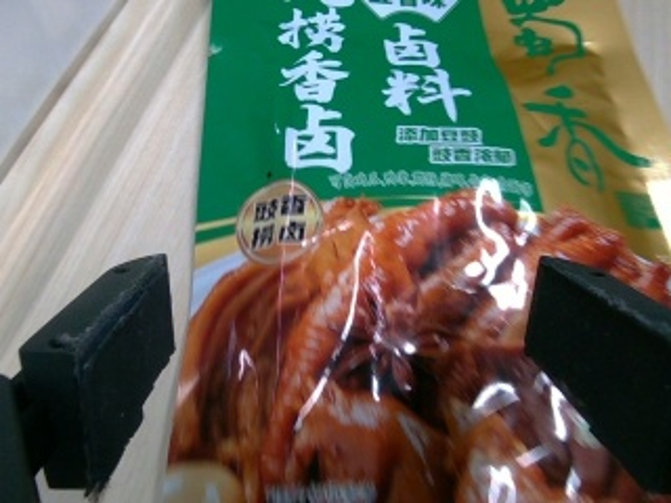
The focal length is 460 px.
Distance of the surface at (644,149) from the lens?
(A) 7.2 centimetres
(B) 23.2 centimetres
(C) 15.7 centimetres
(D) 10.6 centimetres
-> C
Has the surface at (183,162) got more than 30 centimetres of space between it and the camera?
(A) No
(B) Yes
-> A
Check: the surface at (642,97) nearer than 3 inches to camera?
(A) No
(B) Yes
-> A
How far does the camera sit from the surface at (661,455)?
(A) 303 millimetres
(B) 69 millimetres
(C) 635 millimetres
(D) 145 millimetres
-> B
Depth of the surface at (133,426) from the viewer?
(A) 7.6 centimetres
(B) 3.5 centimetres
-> A
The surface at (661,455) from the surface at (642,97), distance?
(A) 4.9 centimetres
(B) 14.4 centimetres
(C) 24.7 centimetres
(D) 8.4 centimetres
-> B
